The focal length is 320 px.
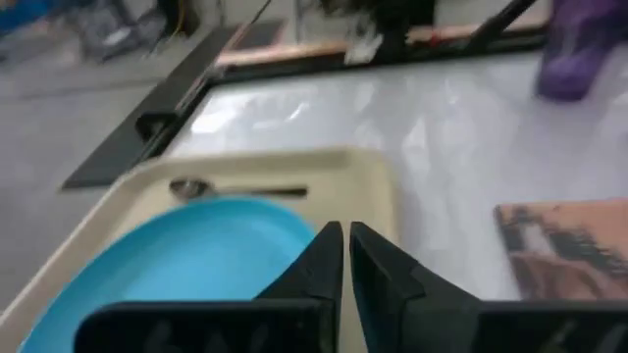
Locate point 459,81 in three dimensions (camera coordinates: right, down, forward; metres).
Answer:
(0.225, -0.154, 0.497)

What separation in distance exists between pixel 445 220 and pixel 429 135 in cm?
14.0

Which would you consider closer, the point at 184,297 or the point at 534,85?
the point at 184,297

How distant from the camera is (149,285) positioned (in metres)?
0.315

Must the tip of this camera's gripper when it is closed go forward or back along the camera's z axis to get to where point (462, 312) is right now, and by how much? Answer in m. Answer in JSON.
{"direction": "back", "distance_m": 0.071}

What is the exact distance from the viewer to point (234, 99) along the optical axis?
590 millimetres

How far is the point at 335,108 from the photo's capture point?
50.7 cm

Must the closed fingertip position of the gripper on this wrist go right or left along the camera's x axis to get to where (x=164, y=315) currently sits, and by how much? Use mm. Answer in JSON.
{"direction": "left", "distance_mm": 27}

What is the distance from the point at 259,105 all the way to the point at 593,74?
47.4 centimetres

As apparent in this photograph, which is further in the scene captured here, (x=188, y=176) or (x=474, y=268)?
(x=188, y=176)

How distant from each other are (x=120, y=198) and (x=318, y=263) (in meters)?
0.409

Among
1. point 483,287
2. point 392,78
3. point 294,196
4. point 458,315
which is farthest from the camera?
point 392,78

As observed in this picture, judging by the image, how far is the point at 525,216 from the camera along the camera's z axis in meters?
0.303

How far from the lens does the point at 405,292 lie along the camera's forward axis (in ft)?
0.198

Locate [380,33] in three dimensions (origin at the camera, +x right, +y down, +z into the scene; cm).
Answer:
(11.0, -25.5, 55.2)

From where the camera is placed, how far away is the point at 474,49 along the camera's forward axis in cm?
53.7

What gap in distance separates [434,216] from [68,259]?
0.397m

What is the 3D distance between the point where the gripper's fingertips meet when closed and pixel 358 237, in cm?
1.9

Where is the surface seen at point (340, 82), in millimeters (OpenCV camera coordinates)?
(43, -173, 566)

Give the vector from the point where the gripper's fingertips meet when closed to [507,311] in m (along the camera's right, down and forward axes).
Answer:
(0.011, -0.005, -0.075)

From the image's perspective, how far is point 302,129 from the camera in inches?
18.90

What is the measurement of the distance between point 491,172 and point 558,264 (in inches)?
4.62

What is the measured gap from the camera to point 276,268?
303 millimetres

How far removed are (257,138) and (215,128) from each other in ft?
0.300

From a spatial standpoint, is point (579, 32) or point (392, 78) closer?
point (579, 32)

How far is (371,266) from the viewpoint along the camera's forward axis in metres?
0.075

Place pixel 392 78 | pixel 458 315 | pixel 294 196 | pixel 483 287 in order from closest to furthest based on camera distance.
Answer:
pixel 458 315
pixel 483 287
pixel 294 196
pixel 392 78
